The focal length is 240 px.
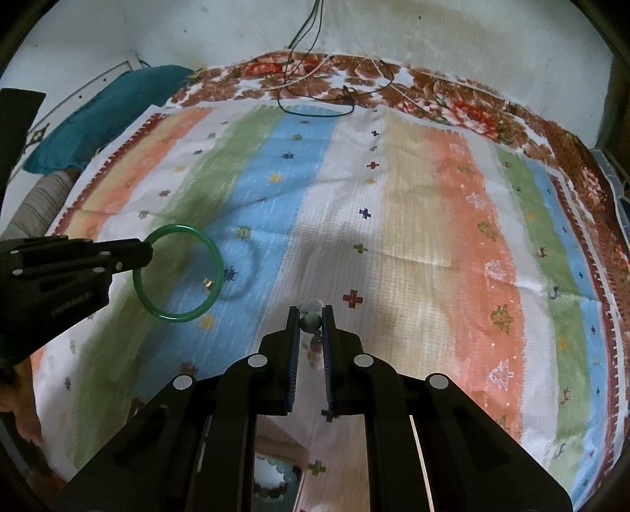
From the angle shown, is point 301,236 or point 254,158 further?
point 254,158

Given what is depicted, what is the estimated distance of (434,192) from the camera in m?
0.337

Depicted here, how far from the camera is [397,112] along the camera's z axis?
0.493 m

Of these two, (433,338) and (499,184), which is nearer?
(433,338)

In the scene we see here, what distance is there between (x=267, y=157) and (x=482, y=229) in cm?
36.5

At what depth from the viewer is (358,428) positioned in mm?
172

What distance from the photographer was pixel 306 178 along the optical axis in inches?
13.83

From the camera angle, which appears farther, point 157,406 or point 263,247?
point 263,247

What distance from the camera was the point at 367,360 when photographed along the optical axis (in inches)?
2.95

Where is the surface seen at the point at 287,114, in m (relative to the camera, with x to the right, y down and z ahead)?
(-0.062, -0.323, 0.479)

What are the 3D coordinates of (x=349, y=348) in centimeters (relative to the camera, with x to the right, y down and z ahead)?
(1.3, 3.4, 8.5)

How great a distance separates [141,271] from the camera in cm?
26.4

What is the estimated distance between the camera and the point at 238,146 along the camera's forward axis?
1.342 feet

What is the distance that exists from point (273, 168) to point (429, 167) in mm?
270

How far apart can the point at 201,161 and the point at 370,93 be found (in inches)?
18.52

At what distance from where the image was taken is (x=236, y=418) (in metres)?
0.049

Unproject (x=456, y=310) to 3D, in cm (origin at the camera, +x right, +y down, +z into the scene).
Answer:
(15.8, 5.8, 23.1)

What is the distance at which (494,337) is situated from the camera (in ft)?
0.690

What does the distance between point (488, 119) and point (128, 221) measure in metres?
0.898

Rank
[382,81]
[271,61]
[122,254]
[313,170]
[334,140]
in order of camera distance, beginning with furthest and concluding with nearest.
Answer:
[271,61] → [382,81] → [334,140] → [313,170] → [122,254]

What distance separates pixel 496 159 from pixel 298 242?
0.504 metres

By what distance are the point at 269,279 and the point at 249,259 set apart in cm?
3.8

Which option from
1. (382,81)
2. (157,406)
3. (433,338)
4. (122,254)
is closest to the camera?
(157,406)
